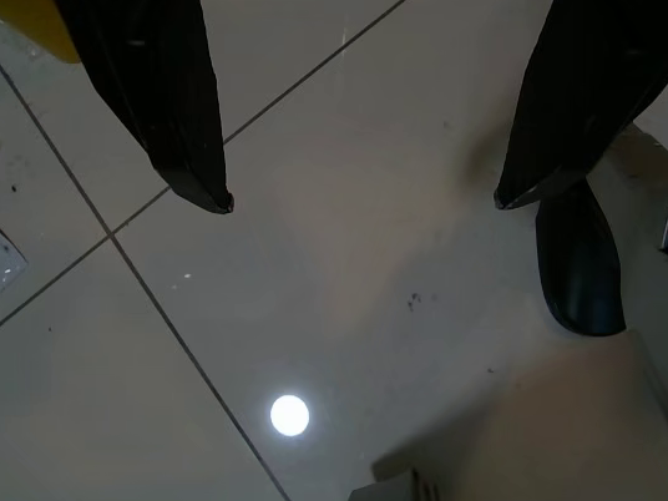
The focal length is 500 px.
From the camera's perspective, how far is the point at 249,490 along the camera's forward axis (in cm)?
39.5

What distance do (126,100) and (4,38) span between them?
512mm

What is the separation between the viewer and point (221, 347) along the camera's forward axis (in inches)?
16.17

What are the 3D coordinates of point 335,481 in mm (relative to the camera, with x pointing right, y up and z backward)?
(1, -185, -388)

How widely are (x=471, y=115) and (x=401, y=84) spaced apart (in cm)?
6.4

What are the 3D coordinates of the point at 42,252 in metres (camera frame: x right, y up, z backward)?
(-0.261, -0.002, -0.434)

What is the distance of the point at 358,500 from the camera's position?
1.147ft

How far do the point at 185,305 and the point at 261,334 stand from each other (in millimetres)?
71

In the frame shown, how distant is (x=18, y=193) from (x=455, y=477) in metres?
0.451

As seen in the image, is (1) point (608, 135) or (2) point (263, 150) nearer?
(1) point (608, 135)

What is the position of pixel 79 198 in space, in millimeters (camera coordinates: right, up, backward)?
(-228, 46, -436)

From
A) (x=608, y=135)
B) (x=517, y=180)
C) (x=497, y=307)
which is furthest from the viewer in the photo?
(x=497, y=307)

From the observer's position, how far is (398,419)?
0.387 m

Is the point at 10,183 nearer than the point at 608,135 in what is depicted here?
No

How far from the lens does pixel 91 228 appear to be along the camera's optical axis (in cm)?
43.2

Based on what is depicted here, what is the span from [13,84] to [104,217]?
0.162m

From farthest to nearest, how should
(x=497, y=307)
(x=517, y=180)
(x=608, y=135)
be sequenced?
(x=497, y=307) → (x=517, y=180) → (x=608, y=135)

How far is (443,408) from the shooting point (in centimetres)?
38.4

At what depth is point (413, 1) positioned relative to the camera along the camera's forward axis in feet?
1.394

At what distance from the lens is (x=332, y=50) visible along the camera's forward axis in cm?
42.8

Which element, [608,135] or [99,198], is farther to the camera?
[99,198]

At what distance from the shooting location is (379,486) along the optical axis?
1.133 feet

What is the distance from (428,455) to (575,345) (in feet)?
0.465
